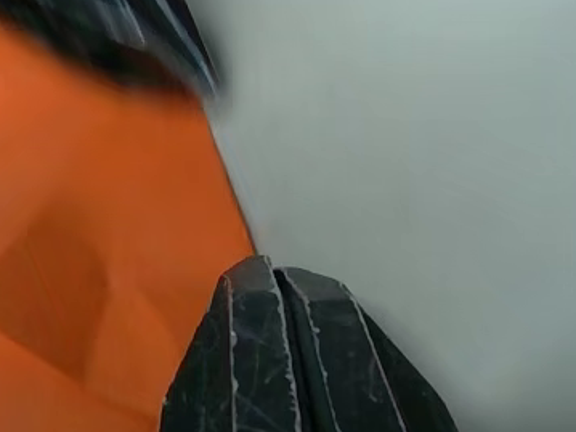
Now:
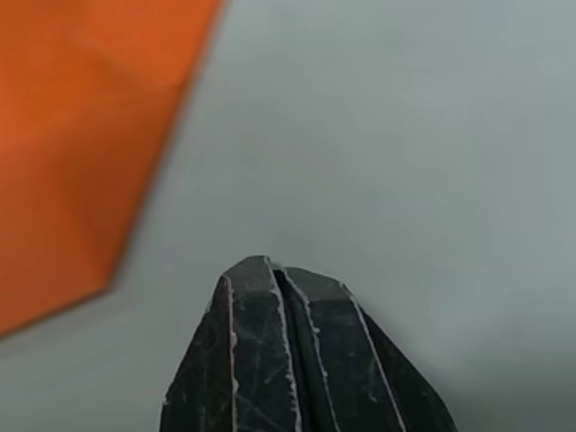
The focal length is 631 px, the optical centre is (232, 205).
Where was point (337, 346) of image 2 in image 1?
on the gripper
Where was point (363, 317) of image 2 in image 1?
on the gripper
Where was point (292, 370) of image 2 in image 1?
on the gripper
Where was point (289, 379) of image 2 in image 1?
on the gripper
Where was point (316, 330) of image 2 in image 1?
on the gripper
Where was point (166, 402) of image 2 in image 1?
on the gripper
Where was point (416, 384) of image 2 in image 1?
on the gripper
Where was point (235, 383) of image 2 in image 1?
on the gripper
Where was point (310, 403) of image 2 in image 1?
on the gripper
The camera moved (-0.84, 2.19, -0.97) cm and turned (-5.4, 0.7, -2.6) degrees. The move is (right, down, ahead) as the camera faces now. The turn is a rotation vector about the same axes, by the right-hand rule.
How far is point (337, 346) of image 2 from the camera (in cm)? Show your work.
In image 1: it moves with the camera, so can't triangulate
Depth ≈ 6.9 cm
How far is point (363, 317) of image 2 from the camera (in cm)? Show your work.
In image 1: it moves with the camera, so can't triangulate
Depth ≈ 8.1 cm
